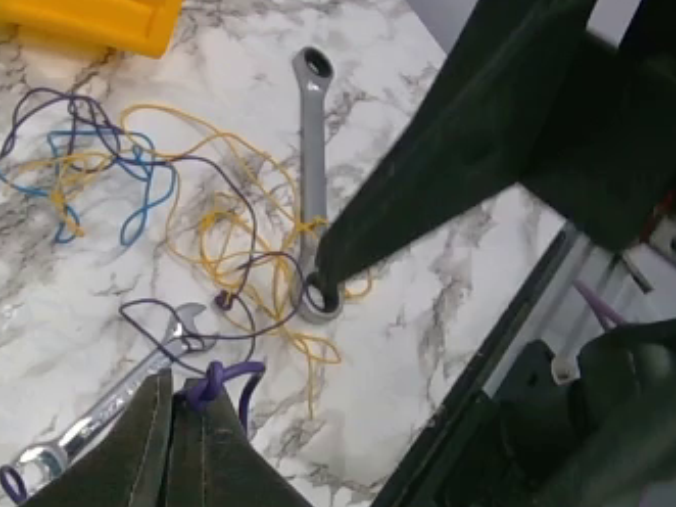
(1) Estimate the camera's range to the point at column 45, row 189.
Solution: 41.9 cm.
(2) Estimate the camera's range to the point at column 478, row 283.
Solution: 65.3 cm.
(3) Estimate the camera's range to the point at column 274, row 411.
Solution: 45.9 cm.
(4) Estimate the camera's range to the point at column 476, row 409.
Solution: 57.5 cm.
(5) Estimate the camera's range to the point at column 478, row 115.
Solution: 21.0 cm.
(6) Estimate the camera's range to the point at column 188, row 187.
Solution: 49.0 cm.
